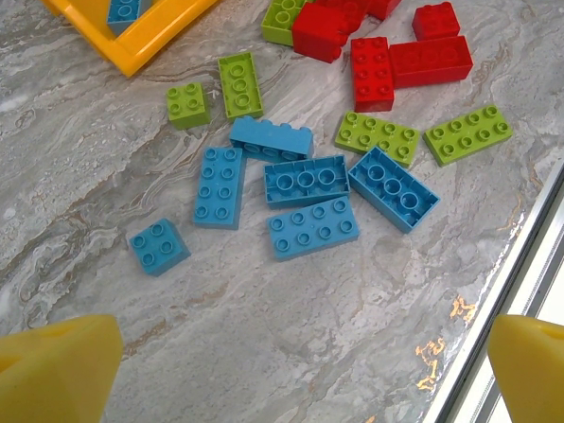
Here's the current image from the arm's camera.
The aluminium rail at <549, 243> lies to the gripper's right.
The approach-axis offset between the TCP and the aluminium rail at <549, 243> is 16.9 cm.
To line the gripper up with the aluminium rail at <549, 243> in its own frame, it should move 18.7 cm to the right and 8.0 cm down.
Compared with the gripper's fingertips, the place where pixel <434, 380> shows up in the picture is lower.
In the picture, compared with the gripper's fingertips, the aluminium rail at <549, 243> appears higher.
